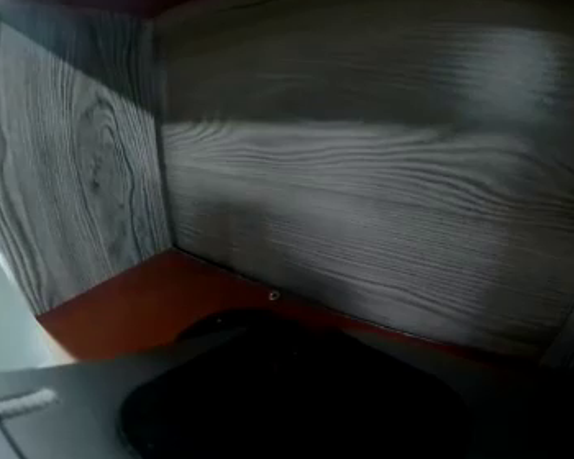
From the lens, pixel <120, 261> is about 185 millimetres away.
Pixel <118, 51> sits 134 millimetres from the camera.
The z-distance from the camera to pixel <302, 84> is 117 millimetres.
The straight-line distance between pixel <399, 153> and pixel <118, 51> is 201 millimetres.
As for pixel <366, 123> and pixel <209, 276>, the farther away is pixel <209, 276>.
